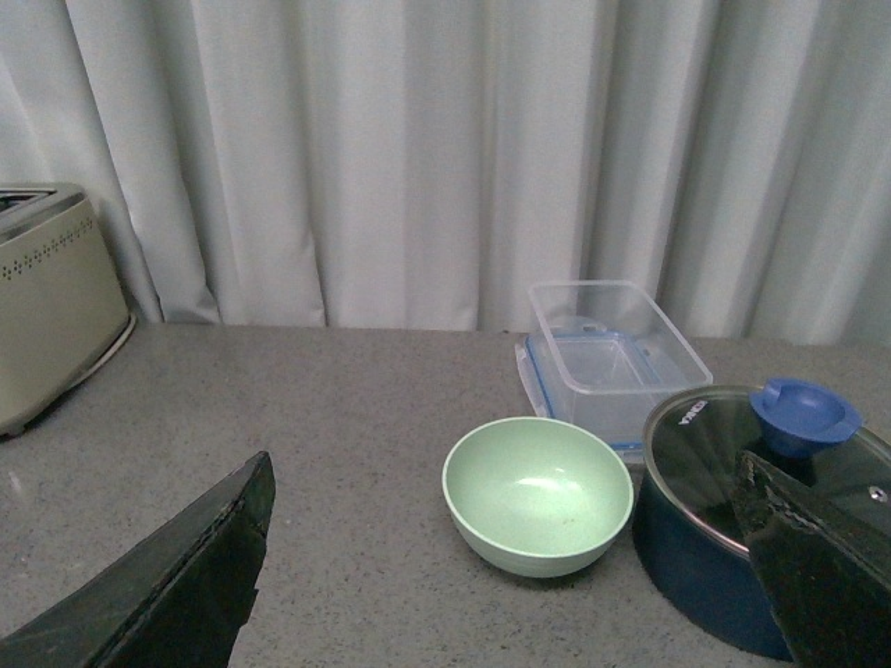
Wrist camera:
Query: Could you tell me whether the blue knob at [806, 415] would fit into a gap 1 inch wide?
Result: no
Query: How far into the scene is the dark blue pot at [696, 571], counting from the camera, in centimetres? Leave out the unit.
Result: 33.6
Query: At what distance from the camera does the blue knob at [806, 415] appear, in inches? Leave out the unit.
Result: 13.1
